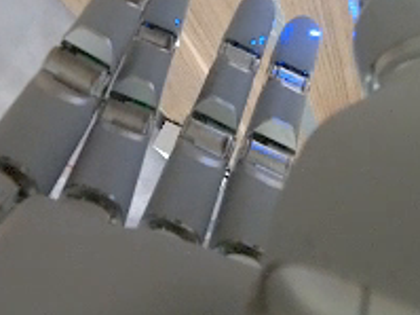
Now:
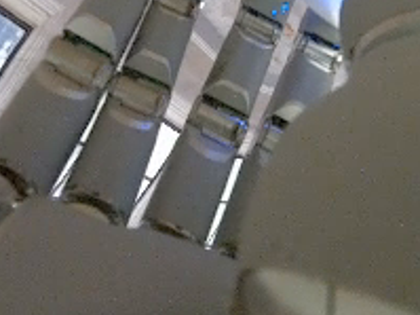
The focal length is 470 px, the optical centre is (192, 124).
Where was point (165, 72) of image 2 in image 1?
moved
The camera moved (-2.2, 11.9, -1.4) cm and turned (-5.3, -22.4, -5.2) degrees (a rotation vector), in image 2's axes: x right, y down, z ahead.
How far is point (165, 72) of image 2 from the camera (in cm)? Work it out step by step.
In image 1: it moved, so can't triangulate
Depth by eye ≈ 11.9 cm
